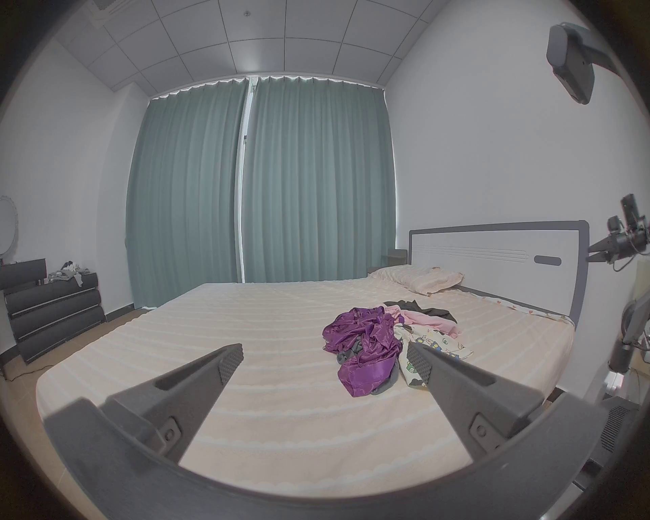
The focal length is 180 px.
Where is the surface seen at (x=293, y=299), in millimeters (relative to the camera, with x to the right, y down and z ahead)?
(-180, 236, 1022)

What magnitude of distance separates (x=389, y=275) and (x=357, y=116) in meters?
1.904

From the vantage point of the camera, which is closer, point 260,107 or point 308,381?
point 308,381

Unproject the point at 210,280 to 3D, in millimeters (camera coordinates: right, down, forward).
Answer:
(-1230, 233, 1699)

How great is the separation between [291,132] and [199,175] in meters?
1.116

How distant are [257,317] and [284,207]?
1.291 m

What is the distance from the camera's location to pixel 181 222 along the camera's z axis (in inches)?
62.10

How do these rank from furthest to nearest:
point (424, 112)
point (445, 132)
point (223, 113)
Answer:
point (223, 113), point (424, 112), point (445, 132)

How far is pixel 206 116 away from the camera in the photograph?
145.1 centimetres

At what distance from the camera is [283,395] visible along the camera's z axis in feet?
1.061

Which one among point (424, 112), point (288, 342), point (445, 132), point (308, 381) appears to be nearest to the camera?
point (308, 381)

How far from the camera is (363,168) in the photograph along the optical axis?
184.1 cm

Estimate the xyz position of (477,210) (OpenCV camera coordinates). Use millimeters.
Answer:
(1016, -324, 902)

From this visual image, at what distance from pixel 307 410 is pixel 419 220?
1703 millimetres

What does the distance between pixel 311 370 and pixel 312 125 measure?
87.43 inches

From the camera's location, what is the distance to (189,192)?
154.9 cm

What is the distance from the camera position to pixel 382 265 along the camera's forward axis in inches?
79.78

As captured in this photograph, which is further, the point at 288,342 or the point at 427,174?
the point at 427,174

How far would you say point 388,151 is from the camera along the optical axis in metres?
1.849

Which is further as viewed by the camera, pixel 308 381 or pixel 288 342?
pixel 288 342

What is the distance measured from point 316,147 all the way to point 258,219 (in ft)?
3.324

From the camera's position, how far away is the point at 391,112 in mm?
1724

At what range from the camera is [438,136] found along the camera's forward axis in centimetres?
112.4
